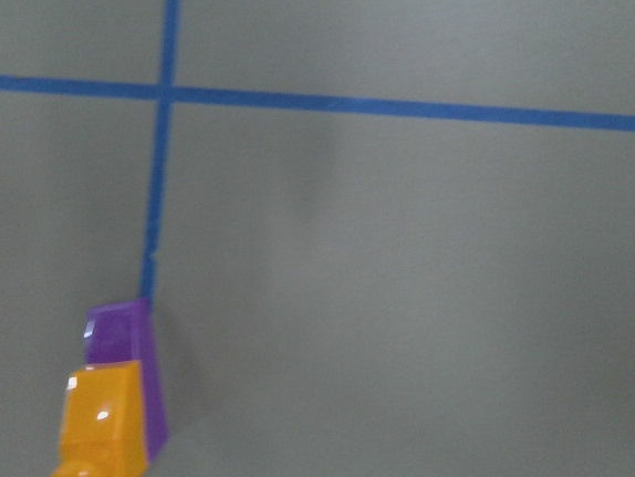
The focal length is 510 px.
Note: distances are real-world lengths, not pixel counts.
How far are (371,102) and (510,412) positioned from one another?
0.720 ft

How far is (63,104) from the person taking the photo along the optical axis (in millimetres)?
331

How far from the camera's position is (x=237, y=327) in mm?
332

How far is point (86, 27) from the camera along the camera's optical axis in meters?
0.330

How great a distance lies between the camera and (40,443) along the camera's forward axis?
0.331 m

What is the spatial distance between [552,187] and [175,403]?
281 millimetres

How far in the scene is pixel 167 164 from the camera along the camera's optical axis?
33.1 cm

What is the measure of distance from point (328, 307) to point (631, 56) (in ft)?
0.825

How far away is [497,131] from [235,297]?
20.0 cm

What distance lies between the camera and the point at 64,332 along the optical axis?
0.331m

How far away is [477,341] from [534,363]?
0.130 feet

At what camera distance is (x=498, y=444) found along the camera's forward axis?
331 millimetres

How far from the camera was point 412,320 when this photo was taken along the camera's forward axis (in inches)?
13.04

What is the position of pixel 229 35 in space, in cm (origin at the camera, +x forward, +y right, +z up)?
(33.0, -5.7, 13.0)

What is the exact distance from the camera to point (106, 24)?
1.083 ft

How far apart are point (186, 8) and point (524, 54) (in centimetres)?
21.9

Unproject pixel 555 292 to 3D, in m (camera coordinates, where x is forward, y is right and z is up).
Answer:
(0.331, 0.153, -0.035)

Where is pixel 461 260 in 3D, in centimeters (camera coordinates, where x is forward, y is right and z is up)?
(33.1, 9.3, -1.4)
